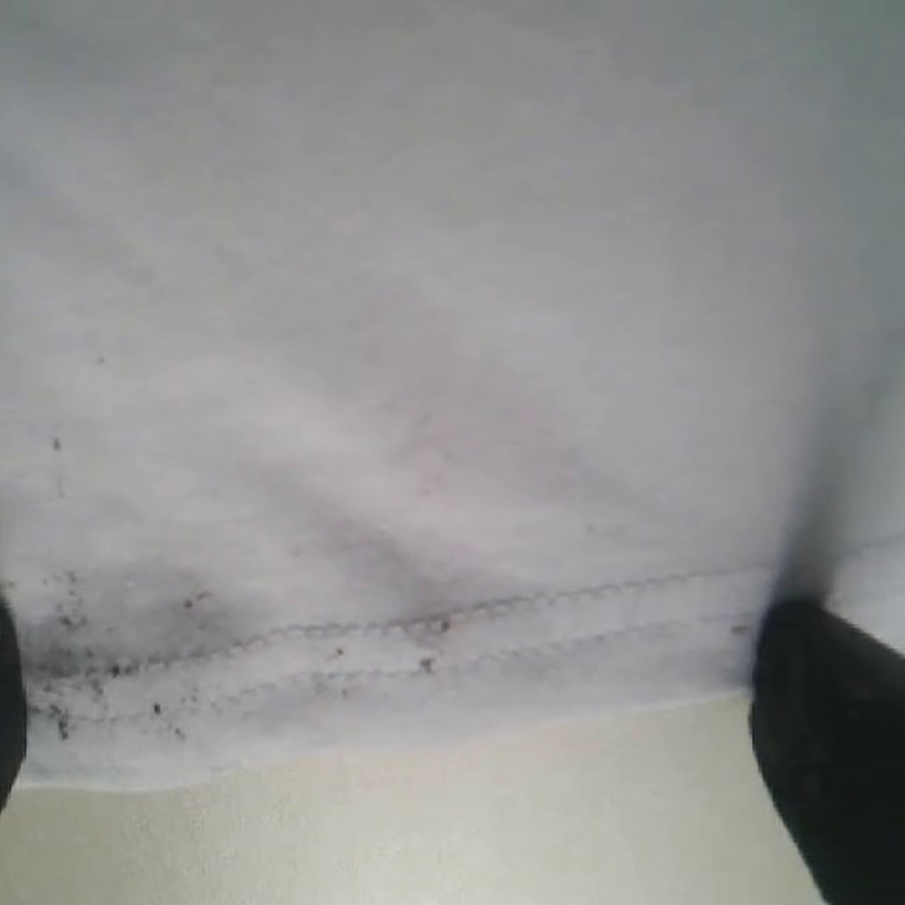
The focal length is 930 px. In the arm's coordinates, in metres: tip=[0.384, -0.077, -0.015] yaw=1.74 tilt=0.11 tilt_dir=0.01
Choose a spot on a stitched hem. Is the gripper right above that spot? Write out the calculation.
Stitched hem: pixel (410, 626)
Going straight down, the gripper lands at: (399, 672)
Offset right in the picture: about 0.001 m
Offset up in the picture: about 0.005 m
Picture right, in the arm's axes = (cos(yaw), sin(yaw)) = (cos(1.74), sin(1.74)) = (-0.168, 0.986)
Picture up, in the arm's axes = (-sin(yaw), cos(yaw)) = (-0.986, -0.168)
Move = offset right * picture right + offset up * picture up = 0.001 * (-0.168, 0.986) + 0.005 * (-0.986, -0.168) = (-0.005, 0.000) m
Goal = tip + move = (0.384, -0.077) + (-0.005, 0.000) = (0.379, -0.077) m
Distance to move = sqrt((-0.005)^2 + 0.000^2) = 0.005 m
Lined up (within 0.02 m)? 0.005 < 0.02, so yes
